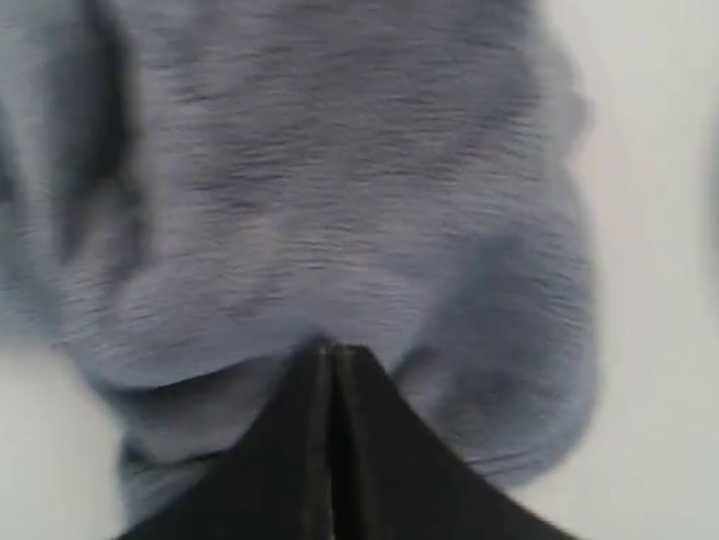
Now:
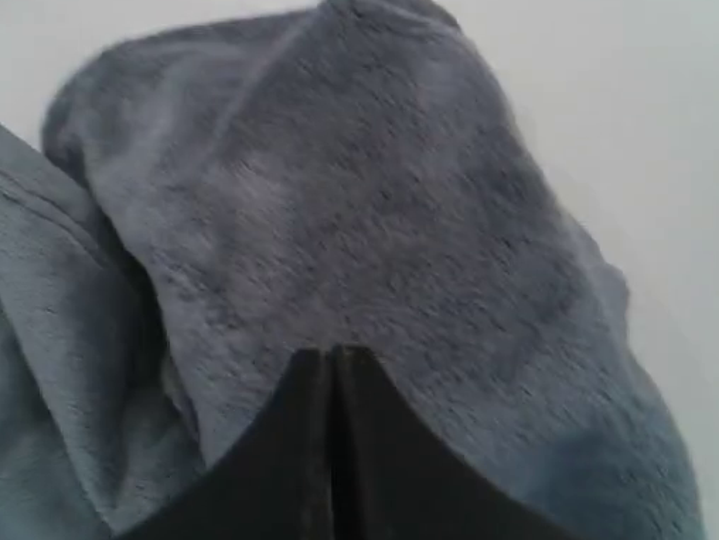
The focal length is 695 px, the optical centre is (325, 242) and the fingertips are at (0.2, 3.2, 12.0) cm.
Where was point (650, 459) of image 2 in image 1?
[557, 270]
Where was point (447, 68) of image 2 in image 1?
out of view
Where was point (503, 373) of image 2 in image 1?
[436, 171]
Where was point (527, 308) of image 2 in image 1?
[475, 111]
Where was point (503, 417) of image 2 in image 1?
[426, 213]
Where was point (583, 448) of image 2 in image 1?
[495, 253]
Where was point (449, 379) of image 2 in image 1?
[384, 172]
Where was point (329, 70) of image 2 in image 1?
out of view
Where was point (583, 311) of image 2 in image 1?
[529, 120]
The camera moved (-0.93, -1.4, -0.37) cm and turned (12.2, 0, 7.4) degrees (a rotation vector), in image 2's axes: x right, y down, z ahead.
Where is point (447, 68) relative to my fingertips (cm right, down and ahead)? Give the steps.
In image 1: out of view, so can't triangulate
Estimated depth ≈ 17.1 cm
Right of the camera = (x - centre x) * depth / focal length = (447 - 325) * 17.1 / 695 = 3.0 cm
Down from the camera = (y - centre y) * depth / focal length = (68 - 242) * 17.1 / 695 = -4.3 cm
Offset = (right, down, depth) - fingertips = (3.0, -4.3, 17.1) - (0.2, 3.2, 12.0) = (2.8, -7.5, 5.1) cm
Between the fingers? no
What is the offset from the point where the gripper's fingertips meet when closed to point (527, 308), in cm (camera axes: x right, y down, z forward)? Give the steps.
In image 1: (475, 111)
Lens distortion: small
Without the rotation = (475, 111) rotated by (-12.2, 0, -7.4) degrees = (464, 242)
Parallax in y = 242 - 308 = -66 px
Pixels from centre = 242 - 242 = 0 px
Depth = (focal length * move down - pixels from centre * move ahead) / parallax = (695 * (-1.4) - 0 * (-0.37)) / (-66) = (-973 - 0) / (-66) = -973 / (-66) = 14.7 cm
Right of the camera = (x - centre x) * depth / focal length = (527 - 325) * 14.7 / 695 = 4.3 cm
Down from the camera = (y - centre y) * depth / focal length = (308 - 242) * 14.7 / 695 = 1.4 cm
Offset = (right, down, depth) - fingertips = (4.3, 1.4, 14.7) - (0.2, 3.2, 12.0) = (4.1, -1.8, 2.7) cm
Between the fingers? no
